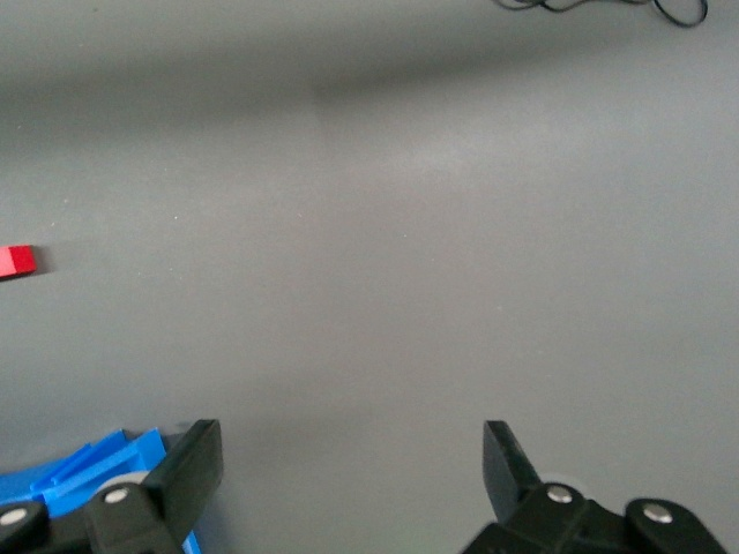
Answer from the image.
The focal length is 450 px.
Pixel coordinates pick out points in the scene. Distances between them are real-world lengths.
How far would I have to move to get from point <105, 402> to point <53, 416> in a straight line?
The vector from point <105, 402> to point <53, 416> has a length of 7.7 cm.
How far away from the viewer does point <213, 31> sit?
The distance between the lens and point <213, 31> is 57.3 cm.
please estimate depth for point <646, 477>
The range from the camera to point <646, 477> is 64.6 cm.
Using depth, how far is point <245, 503> from point <453, 341>?
Point <245, 503> and point <453, 341> are 38.1 cm apart.
